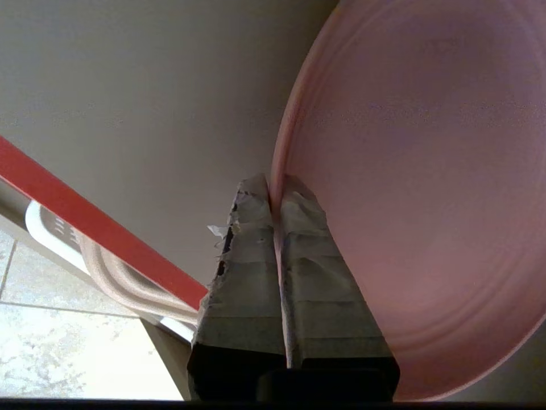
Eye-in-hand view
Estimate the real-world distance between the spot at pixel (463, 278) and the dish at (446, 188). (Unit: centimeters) Around 5.9 centimeters.
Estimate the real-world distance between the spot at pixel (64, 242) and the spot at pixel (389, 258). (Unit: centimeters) Around 25.7 centimeters.
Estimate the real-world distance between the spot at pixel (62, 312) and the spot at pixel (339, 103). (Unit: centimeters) Around 57.3 centimeters.
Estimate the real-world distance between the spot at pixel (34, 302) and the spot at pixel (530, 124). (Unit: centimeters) Around 63.5 centimeters.
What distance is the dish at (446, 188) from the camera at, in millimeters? Approximately 230 millimeters.
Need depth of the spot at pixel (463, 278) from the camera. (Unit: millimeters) Close to 239 millimeters.
